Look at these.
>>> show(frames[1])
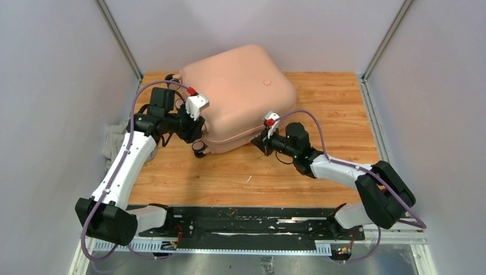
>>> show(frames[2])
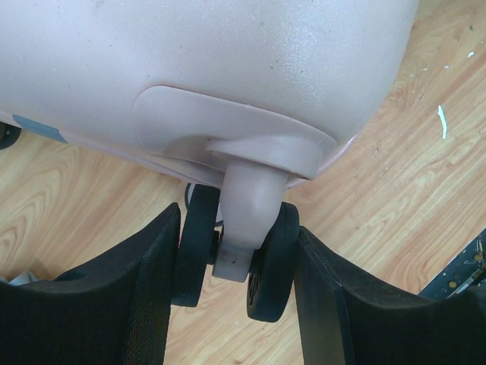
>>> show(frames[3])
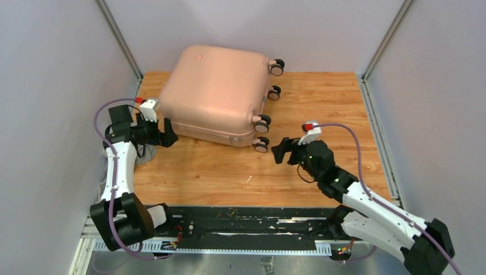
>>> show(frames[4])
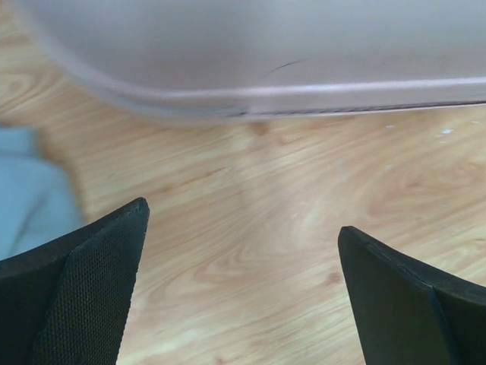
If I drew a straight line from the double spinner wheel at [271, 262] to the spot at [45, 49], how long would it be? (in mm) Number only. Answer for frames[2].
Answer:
110
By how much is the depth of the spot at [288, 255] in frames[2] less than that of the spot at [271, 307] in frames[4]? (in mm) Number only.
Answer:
175
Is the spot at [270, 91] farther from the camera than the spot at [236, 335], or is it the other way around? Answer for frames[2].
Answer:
spot at [236, 335]
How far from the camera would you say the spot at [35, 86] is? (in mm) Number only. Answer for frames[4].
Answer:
268
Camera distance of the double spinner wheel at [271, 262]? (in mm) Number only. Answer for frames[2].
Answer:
128
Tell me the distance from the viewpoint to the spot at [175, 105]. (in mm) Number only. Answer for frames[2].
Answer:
110
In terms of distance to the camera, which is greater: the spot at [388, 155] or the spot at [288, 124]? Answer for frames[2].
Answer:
spot at [388, 155]
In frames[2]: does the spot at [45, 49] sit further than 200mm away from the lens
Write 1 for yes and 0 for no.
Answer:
0
